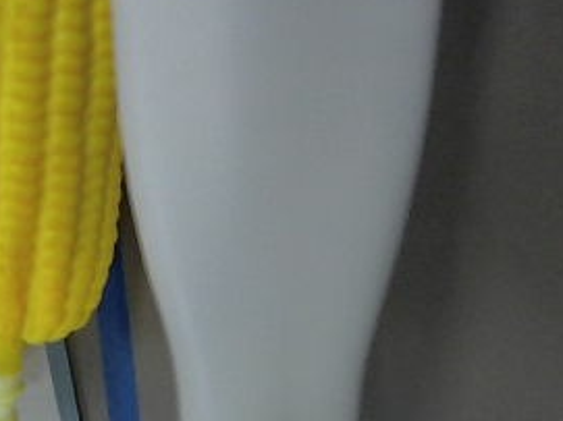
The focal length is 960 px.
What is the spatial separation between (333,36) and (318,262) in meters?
0.03

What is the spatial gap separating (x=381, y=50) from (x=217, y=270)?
32 millimetres

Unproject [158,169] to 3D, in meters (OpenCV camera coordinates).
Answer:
(-0.015, -0.005, 0.114)

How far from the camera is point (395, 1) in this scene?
0.377 ft

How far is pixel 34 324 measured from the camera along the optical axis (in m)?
0.20

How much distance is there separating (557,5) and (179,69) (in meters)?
0.08

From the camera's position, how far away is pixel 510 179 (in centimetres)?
17.7

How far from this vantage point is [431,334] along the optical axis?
189mm

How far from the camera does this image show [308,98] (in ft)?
0.37

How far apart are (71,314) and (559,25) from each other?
0.11 meters

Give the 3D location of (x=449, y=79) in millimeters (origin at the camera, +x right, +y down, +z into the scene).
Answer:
(30, -23, 180)

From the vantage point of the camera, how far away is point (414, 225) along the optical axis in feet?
0.62

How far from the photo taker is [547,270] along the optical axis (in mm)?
176

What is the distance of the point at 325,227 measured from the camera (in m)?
0.12

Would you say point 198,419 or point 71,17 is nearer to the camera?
point 198,419

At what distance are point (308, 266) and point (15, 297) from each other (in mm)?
101

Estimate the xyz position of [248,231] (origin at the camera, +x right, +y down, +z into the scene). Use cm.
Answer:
(-0.4, 0.2, 11.4)

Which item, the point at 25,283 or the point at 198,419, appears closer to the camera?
the point at 198,419

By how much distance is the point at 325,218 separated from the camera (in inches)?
4.53

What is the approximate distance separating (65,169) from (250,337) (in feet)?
0.28
